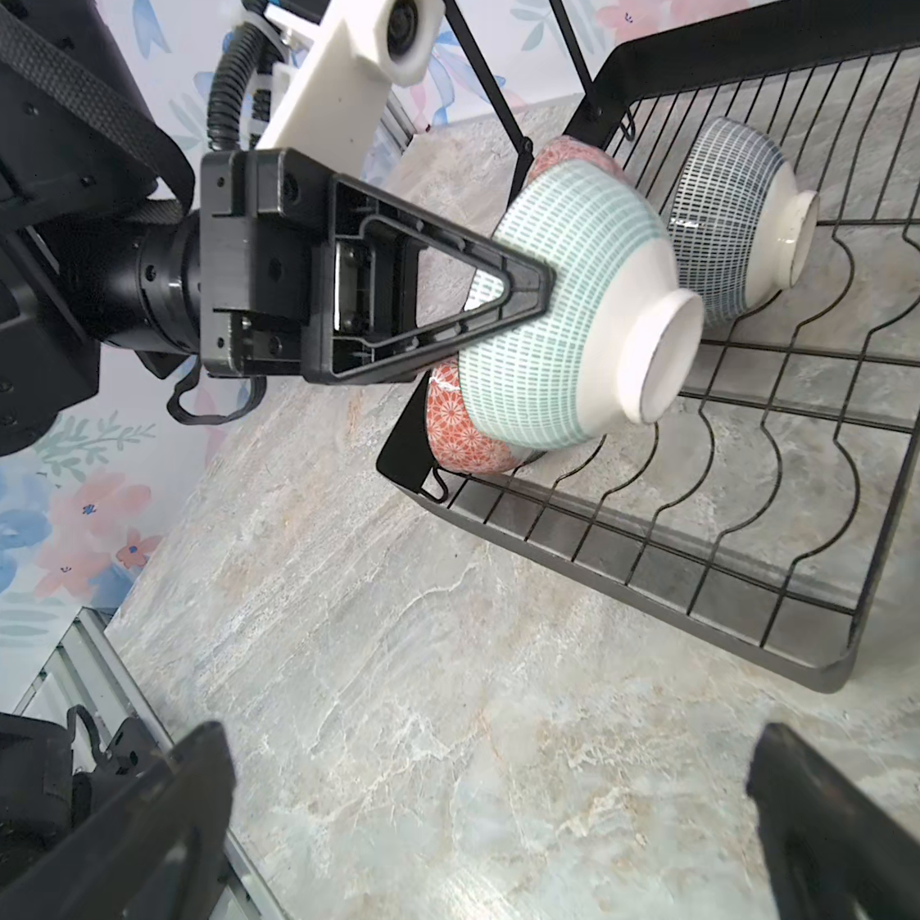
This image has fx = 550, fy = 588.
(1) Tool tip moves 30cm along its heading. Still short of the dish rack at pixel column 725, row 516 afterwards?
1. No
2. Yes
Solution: 1
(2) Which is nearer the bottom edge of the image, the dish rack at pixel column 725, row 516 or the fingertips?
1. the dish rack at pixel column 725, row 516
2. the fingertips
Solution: 2
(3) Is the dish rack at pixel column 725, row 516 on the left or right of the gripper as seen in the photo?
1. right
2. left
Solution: 1
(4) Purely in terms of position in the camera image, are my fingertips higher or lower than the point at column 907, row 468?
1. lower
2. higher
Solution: 1
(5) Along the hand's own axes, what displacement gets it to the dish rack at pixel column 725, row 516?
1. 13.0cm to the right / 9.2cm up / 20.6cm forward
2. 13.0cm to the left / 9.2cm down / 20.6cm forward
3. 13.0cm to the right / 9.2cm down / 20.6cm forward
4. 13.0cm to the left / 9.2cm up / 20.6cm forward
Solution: 3
